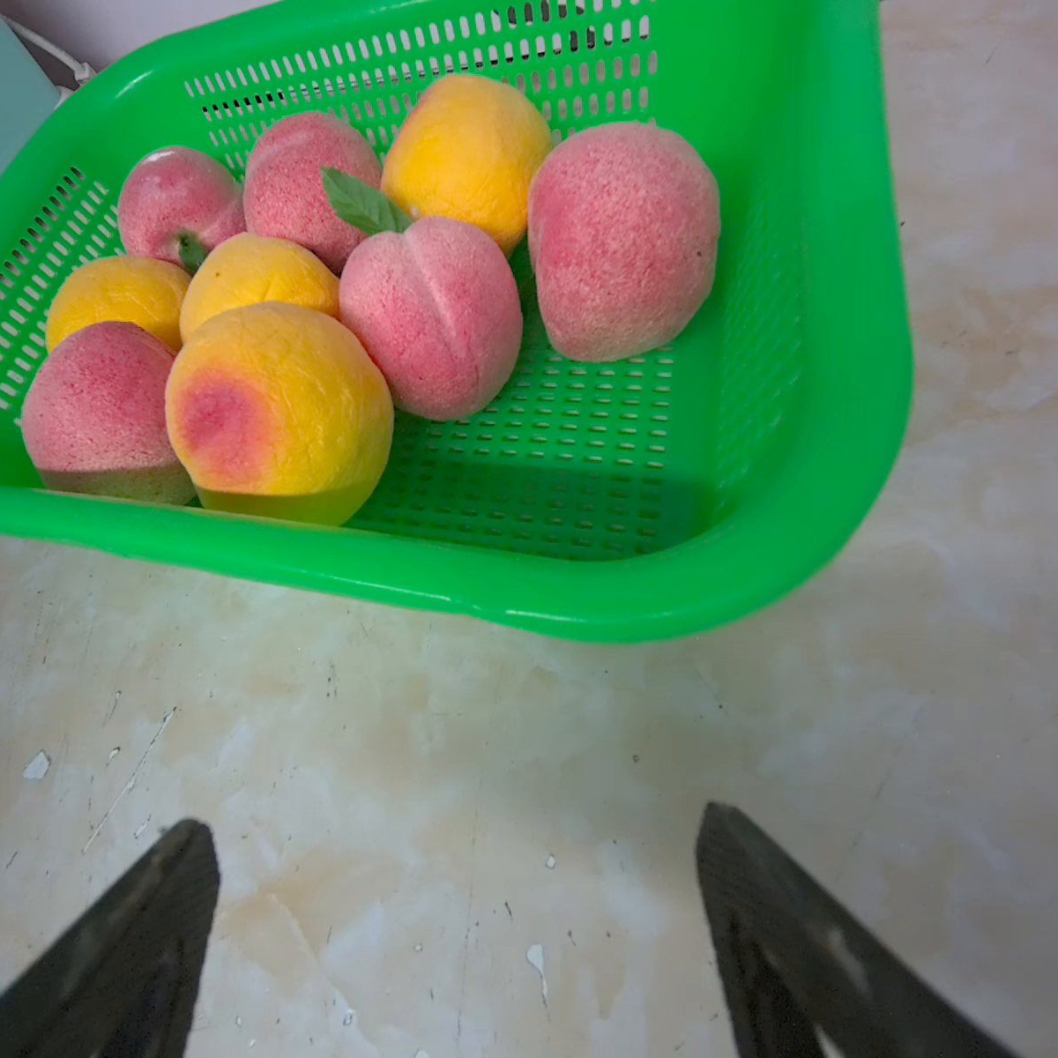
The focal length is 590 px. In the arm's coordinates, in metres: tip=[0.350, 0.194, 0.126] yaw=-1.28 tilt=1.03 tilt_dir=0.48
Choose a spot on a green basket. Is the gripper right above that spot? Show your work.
Green basket: pixel (818, 367)
Where the gripper would land: (564, 875)
Offset right in the image ≈ 0.080 m
Offset up in the image ≈ 0.094 m
Image right, in the arm's axes = (cos(yaw), sin(yaw)) = (cos(-1.28), sin(-1.28)) = (0.287, -0.958)
Image up, in the arm's axes = (-sin(yaw), cos(yaw)) = (0.958, 0.287)
Move = offset right · image right + offset up · image up = 0.080 · (0.287, -0.958) + 0.094 · (0.958, 0.287) = (0.113, -0.050) m
Goal = tip + move = (0.350, 0.194) + (0.113, -0.050) = (0.463, 0.144) m
Distance to move = √(0.113² + (-0.050)²) = 0.124 m
Lined up (within 0.02 m)? 0.124 ≥ 0.02, so no
